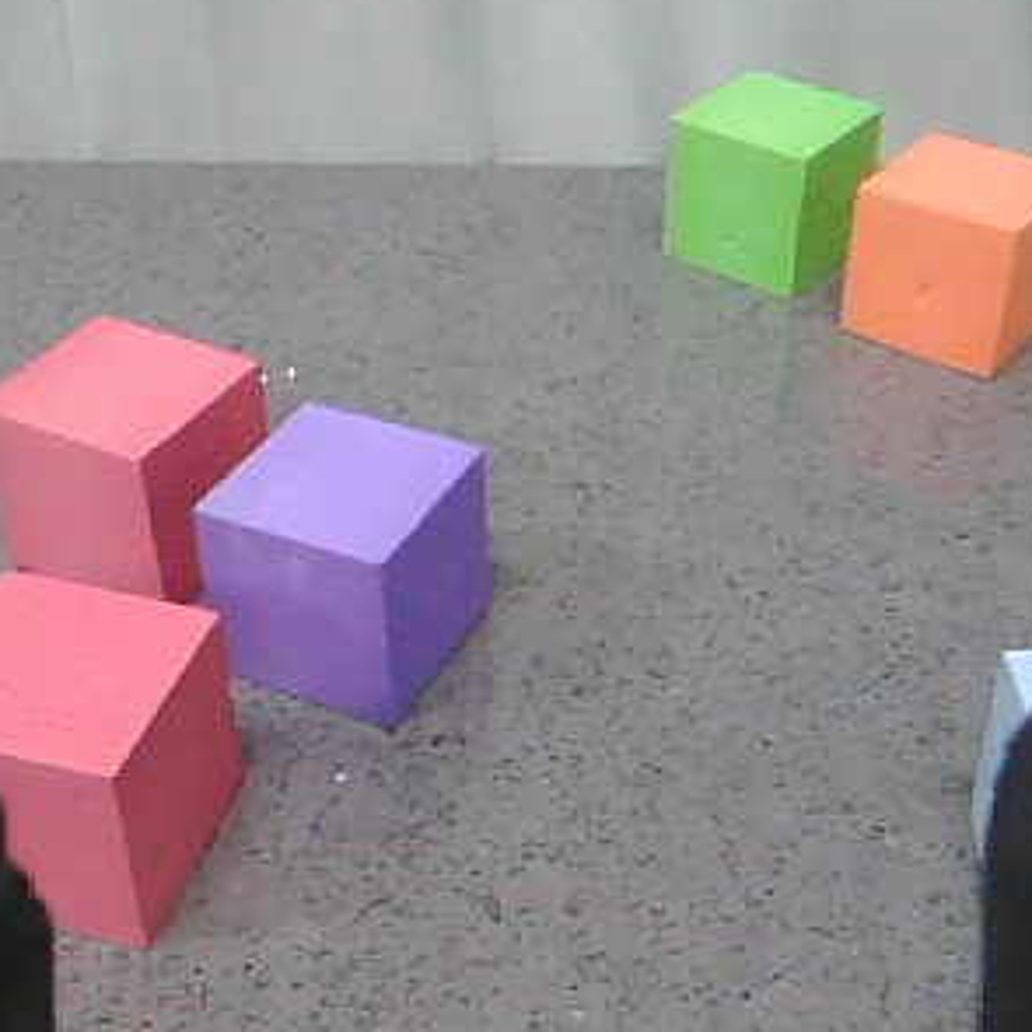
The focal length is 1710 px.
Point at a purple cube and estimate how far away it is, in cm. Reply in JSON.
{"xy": [344, 540], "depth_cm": 45.6}
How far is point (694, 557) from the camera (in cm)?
54.6
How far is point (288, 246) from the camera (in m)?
0.717
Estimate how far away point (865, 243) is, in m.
0.630
